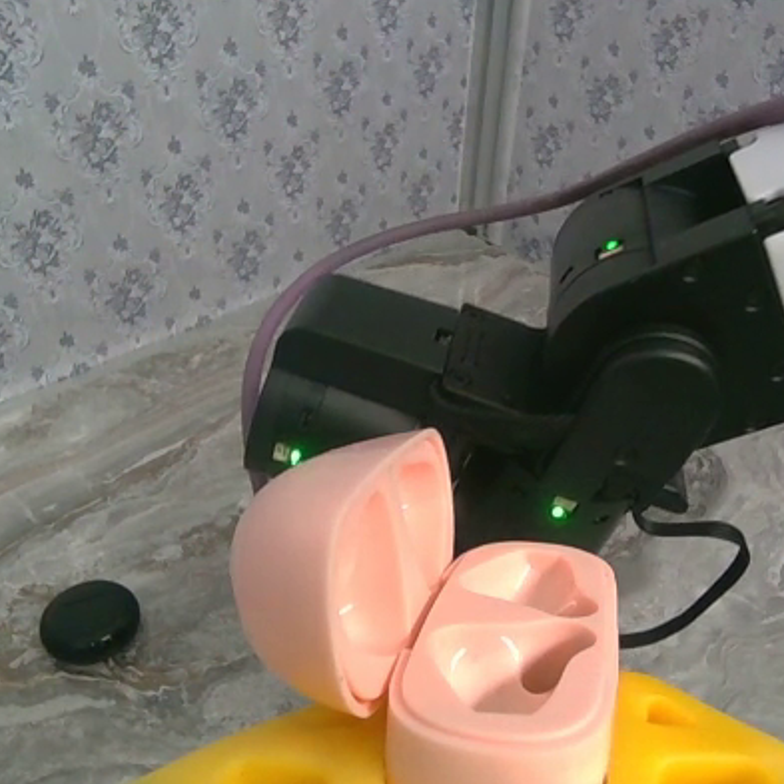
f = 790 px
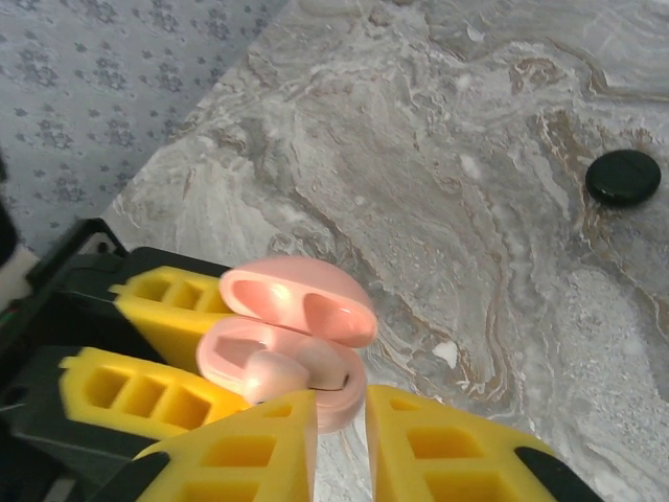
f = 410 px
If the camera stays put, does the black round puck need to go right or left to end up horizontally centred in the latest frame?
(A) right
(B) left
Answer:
B
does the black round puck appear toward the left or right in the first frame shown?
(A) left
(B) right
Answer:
A
